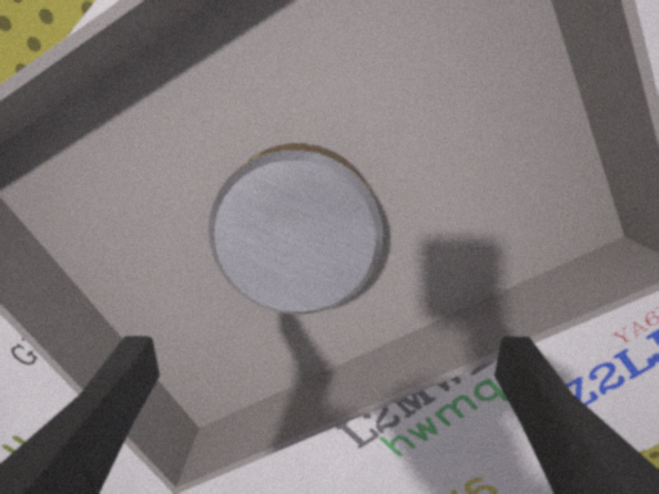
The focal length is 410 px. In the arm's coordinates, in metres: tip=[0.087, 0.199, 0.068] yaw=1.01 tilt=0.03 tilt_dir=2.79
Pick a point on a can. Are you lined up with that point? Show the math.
Can: pixel (296, 229)
Spot straight below the gripper: (328, 249)
Error right in the picture: about -0.016 m
Error up in the picture: about 0.010 m
Picture right, in the arm's axes = (cos(yaw), sin(yaw)) = (cos(1.01), sin(1.01)) = (0.532, 0.847)
Picture up, in the arm's axes = (-sin(yaw), cos(yaw)) = (-0.847, 0.532)
Move = error right * picture right + error up * picture up = -0.016 * (0.532, 0.847) + 0.010 * (-0.847, 0.532) = (-0.017, -0.008) m
Target = tip + move = (0.087, 0.199) + (-0.017, -0.008) = (0.070, 0.191) m
Length of the move = sqrt((-0.017)^2 + (-0.008)^2) = 0.019 m
Lined up (within 0.02 m)? 0.019 < 0.02, so yes
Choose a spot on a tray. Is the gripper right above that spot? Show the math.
Tray: pixel (445, 148)
Spot straight below the gripper: (328, 249)
Error right in the picture: about 0.061 m
Error up in the picture: about 0.043 m
Picture right, in the arm's axes = (cos(yaw), sin(yaw)) = (cos(1.01), sin(1.01)) = (0.532, 0.847)
Picture up, in the arm's axes = (-sin(yaw), cos(yaw)) = (-0.847, 0.532)
Move = error right * picture right + error up * picture up = 0.061 * (0.532, 0.847) + 0.043 * (-0.847, 0.532) = (-0.004, 0.075) m
Target = tip + move = (0.087, 0.199) + (-0.004, 0.075) = (0.083, 0.274) m
Length of the move = sqrt((-0.004)^2 + 0.075^2) = 0.075 m
Lined up (within 0.02 m)? 0.075 >= 0.02, so no
